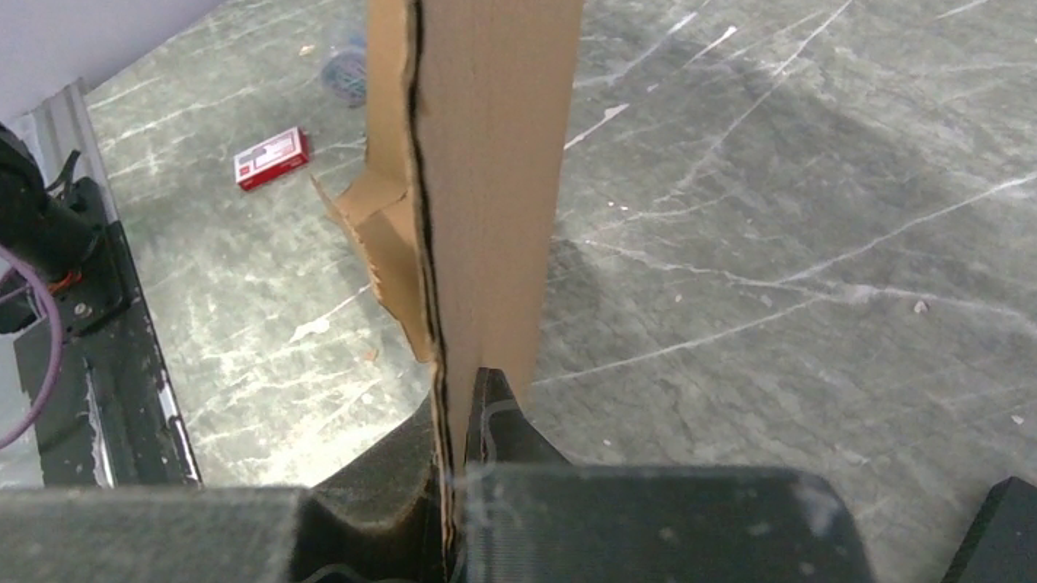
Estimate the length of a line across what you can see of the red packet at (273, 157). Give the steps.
True size ≈ 7.7 cm
Edge pixels: (234, 176), (306, 142)
Size in pixels = √((306 − 234)² + (176 − 142)²) = 80 px
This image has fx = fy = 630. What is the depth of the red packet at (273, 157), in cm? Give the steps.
Distance = focal length × true size ÷ size in pixels = 630 × 7.7 ÷ 80 = 60.6 cm
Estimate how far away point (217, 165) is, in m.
0.620
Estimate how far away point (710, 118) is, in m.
0.482
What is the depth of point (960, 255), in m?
0.382
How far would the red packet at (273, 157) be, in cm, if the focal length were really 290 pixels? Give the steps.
Distance = focal length × true size ÷ size in pixels = 290 × 7.7 ÷ 80 = 27.9 cm
